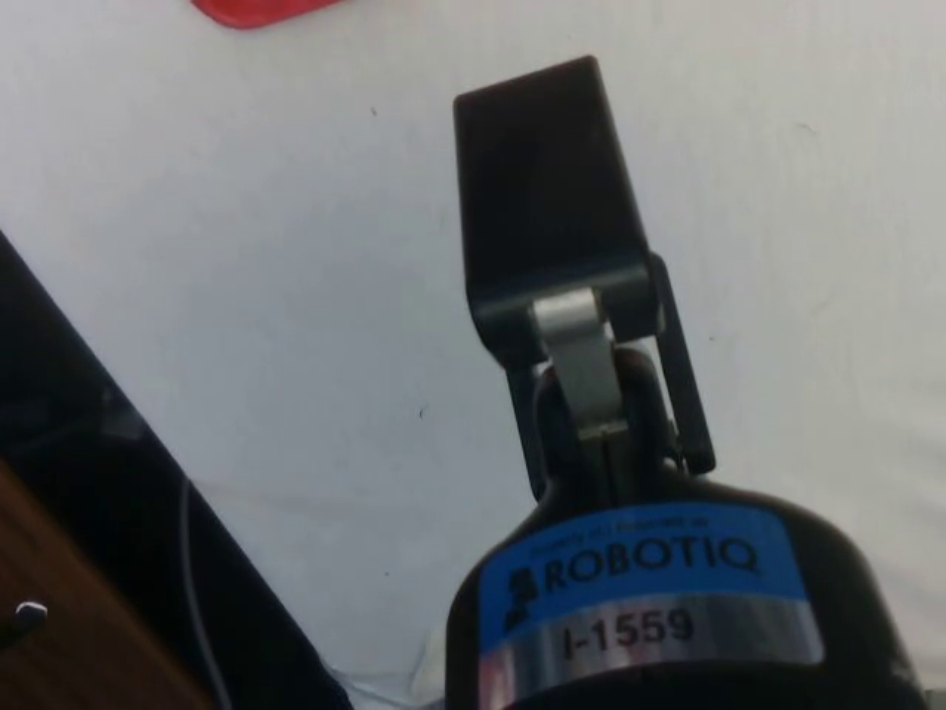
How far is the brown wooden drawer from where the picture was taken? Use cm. 101.2 centimetres
